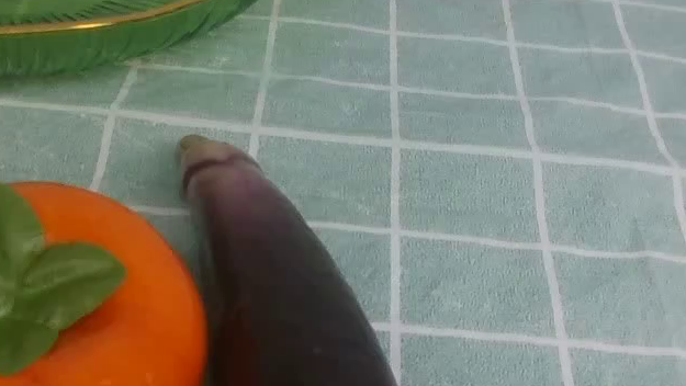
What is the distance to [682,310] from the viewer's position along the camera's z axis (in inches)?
11.36

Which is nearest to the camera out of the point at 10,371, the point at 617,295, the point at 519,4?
the point at 10,371

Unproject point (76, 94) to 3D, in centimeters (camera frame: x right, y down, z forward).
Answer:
(-9.1, -3.3, 34.1)

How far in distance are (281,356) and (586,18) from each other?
264 millimetres

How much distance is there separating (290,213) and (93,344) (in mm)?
79

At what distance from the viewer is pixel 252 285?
223 millimetres

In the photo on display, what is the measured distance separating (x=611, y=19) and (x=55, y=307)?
29.6cm

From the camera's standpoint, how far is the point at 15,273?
0.196 m

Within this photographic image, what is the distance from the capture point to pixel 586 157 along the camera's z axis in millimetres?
341

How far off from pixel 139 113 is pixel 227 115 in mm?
29

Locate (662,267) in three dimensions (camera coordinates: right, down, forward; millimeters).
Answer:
(96, 22, 302)

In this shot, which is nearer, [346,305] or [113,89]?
[346,305]

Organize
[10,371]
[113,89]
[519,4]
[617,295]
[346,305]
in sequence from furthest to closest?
[519,4], [113,89], [617,295], [346,305], [10,371]

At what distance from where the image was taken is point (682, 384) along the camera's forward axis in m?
0.266

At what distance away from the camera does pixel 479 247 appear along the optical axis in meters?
0.301

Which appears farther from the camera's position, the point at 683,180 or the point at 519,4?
the point at 519,4

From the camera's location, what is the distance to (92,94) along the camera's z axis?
13.46 inches

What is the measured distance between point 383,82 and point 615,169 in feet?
0.287

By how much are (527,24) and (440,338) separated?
0.181 metres

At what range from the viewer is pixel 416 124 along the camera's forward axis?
0.347 meters

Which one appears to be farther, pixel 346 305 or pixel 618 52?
pixel 618 52

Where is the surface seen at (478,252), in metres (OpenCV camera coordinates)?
(0.041, 0.018, 0.299)

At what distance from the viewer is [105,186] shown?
0.305 m
